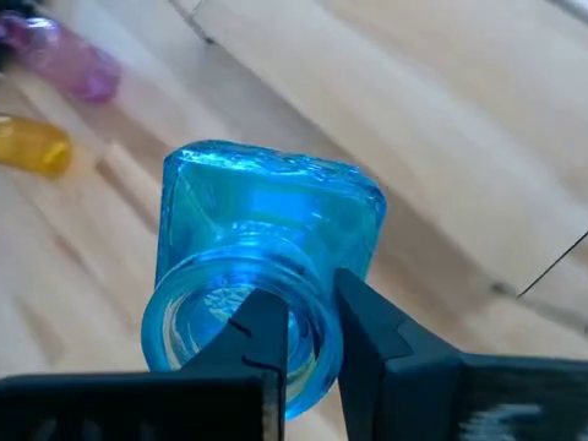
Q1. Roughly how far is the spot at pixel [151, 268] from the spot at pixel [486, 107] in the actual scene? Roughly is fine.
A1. Straight line: 37 cm.

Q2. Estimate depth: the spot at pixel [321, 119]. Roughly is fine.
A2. 37 cm or so.

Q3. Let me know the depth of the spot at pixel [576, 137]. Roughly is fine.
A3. Approximately 33 cm.

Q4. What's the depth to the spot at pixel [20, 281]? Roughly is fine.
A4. It's about 49 cm away.

